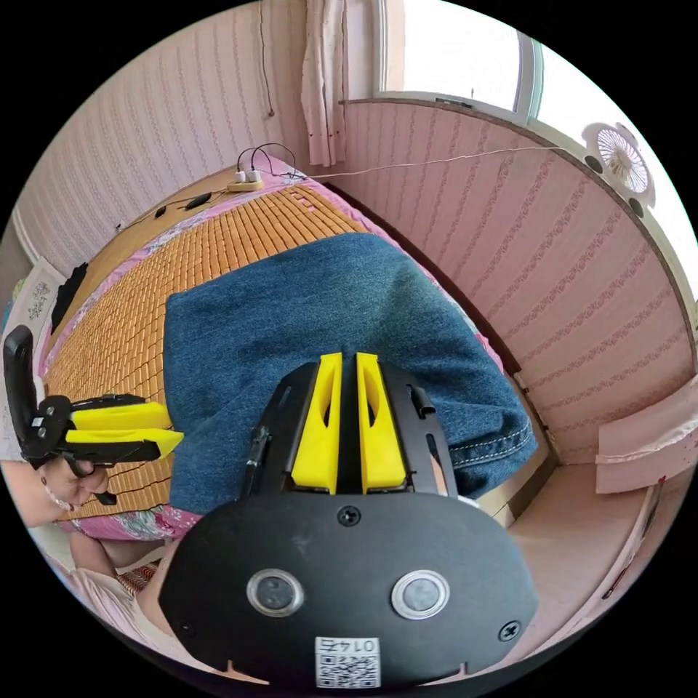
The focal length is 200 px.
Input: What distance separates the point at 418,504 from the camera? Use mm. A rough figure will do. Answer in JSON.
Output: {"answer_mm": 45}
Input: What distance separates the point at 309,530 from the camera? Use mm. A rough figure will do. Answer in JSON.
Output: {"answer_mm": 40}
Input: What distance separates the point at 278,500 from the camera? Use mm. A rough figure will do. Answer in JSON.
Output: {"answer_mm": 47}
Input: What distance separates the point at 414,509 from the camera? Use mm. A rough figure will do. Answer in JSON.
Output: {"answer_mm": 44}
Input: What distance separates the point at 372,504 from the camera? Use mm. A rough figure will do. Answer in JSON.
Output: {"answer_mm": 46}
